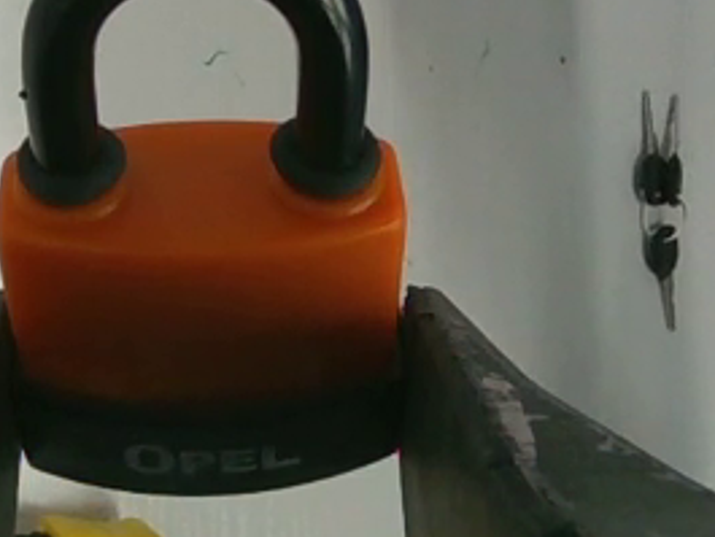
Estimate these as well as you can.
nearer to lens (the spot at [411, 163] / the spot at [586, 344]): the spot at [411, 163]
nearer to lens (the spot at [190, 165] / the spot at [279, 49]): the spot at [190, 165]
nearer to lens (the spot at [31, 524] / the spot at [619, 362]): the spot at [31, 524]
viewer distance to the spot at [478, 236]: 490 millimeters
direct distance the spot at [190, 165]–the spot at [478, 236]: 370 millimeters
